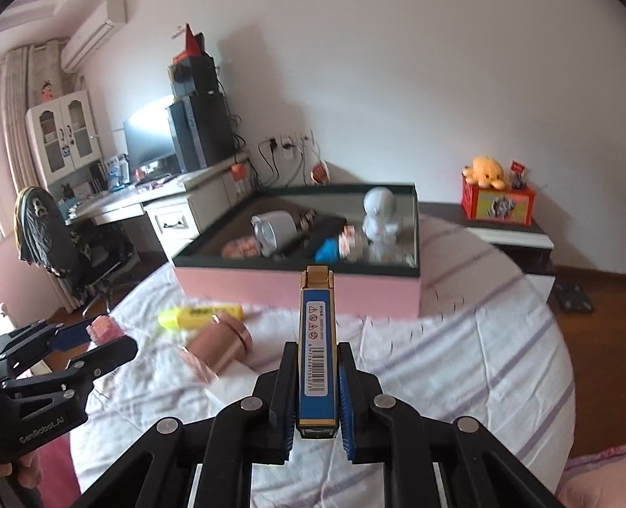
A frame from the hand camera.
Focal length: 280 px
- farther from viewpoint the point at column 147, row 343 vs the point at column 544, row 325: The point at column 147, row 343
- range delta the point at column 139, row 280 minus the point at column 208, row 174: 72.9 cm
- real distance the point at column 208, row 174 to the point at column 544, row 325: 123.4 cm
- sensor-to-point at column 137, row 76 distance: 133.2 cm
- range to the point at column 197, row 194: 108.1 cm
- range to the point at column 476, row 157: 110.7 cm
- the point at column 139, row 280–the point at column 476, row 157 distance: 236.0 cm
